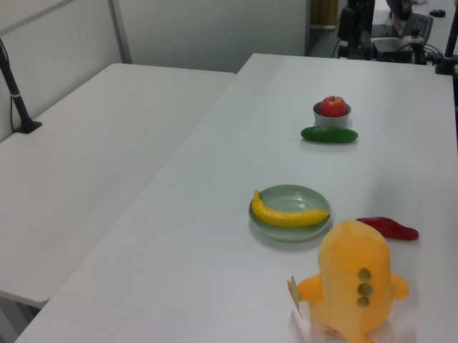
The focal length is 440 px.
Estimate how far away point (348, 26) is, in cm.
91.8
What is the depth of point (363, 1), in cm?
92.0
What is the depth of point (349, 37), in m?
0.928
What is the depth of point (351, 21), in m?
0.912
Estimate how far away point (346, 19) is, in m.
0.917
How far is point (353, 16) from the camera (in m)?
0.909
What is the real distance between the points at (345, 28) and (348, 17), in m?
0.041
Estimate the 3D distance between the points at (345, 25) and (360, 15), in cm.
5.5
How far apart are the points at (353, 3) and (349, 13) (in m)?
0.035
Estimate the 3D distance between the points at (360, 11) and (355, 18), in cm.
3.3
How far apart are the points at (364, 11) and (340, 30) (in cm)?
9.1
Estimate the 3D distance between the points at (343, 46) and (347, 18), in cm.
6.1
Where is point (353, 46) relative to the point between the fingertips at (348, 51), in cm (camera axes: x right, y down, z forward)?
2.2, -2.2, 3.1
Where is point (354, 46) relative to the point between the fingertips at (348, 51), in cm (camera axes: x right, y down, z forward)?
2.4, -2.2, 3.0
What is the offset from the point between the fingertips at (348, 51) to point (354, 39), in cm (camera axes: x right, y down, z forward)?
2.2, -3.5, 2.3
